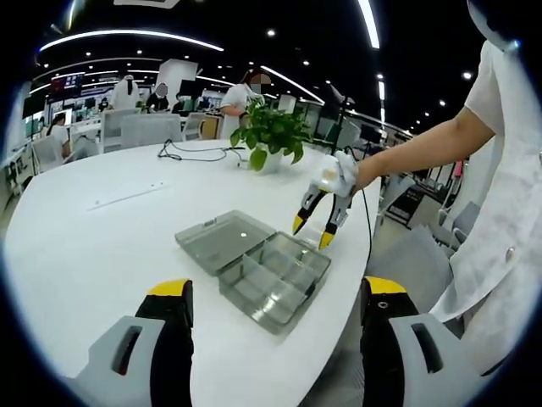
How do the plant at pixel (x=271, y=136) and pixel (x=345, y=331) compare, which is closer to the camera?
pixel (x=345, y=331)
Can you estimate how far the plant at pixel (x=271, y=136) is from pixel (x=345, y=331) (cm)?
66.1 centimeters
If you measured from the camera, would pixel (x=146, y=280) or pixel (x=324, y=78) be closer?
pixel (x=146, y=280)
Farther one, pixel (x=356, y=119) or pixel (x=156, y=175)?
pixel (x=356, y=119)
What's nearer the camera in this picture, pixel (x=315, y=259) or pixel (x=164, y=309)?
pixel (x=164, y=309)
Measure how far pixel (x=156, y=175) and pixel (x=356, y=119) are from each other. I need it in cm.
560.4 centimeters
